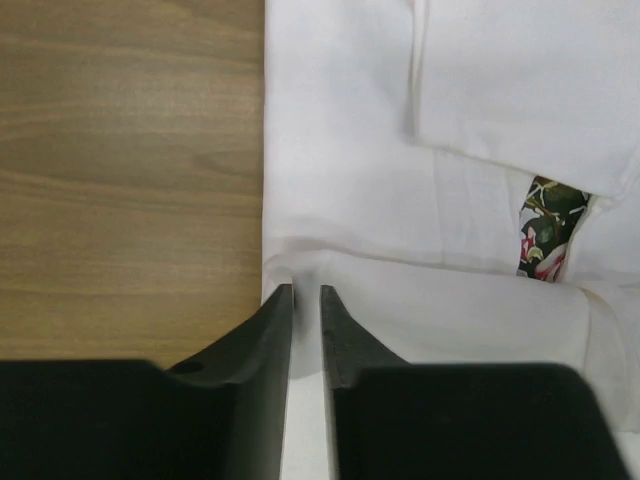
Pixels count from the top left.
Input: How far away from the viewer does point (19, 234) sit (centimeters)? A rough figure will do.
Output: 18 cm.
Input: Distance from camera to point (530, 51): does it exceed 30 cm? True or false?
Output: False.
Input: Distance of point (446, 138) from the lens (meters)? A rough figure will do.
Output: 0.17 m.
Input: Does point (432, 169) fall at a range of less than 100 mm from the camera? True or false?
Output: False.
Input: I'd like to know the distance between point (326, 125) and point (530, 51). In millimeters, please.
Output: 90 mm.
